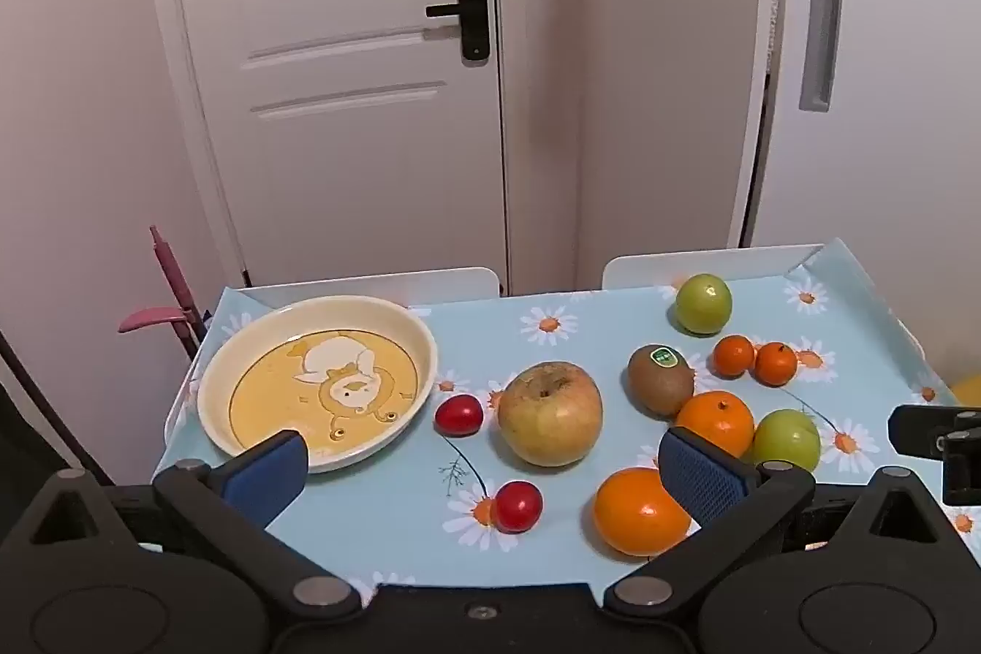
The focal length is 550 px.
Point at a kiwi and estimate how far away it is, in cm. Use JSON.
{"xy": [659, 378], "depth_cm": 39.4}
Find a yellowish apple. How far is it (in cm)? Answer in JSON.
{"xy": [549, 414], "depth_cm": 34.1}
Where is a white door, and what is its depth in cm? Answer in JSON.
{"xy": [343, 46], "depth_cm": 114.8}
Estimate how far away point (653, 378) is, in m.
0.396
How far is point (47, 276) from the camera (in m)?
0.704
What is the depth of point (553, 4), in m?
1.118
